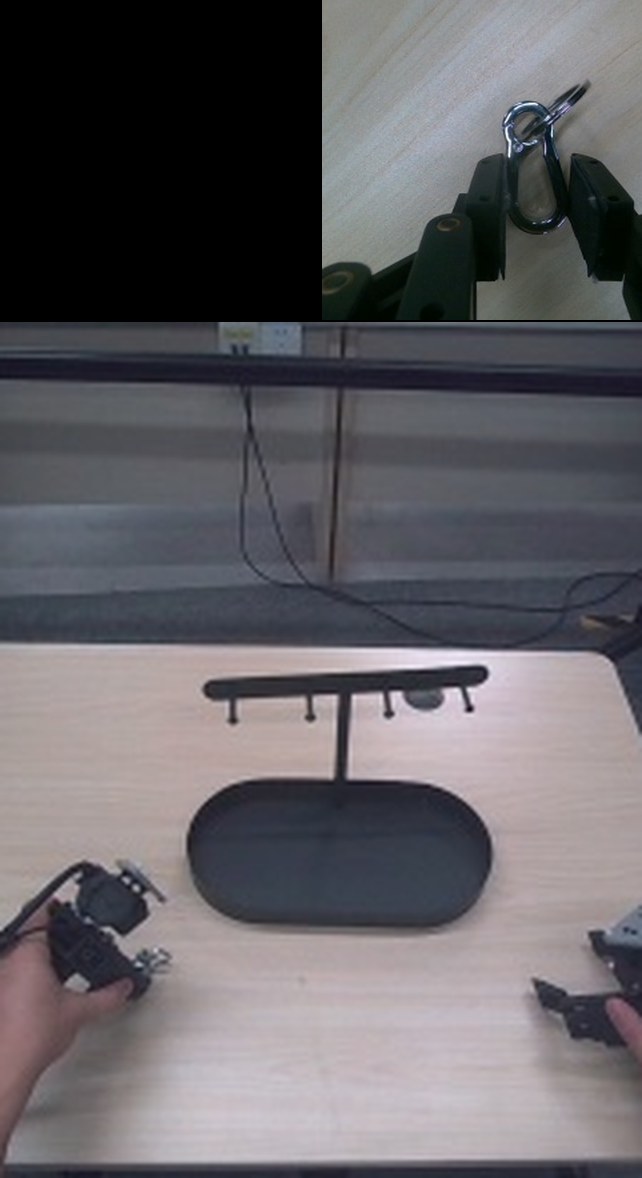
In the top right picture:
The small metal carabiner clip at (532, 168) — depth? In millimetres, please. About 107mm
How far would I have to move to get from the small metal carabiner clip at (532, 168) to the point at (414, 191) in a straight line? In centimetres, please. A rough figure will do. About 5cm
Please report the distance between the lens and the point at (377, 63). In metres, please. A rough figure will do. About 0.11m
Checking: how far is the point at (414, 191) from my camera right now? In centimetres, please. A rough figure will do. About 11cm
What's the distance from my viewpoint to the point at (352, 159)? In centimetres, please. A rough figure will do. About 12cm
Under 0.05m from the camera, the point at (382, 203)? No
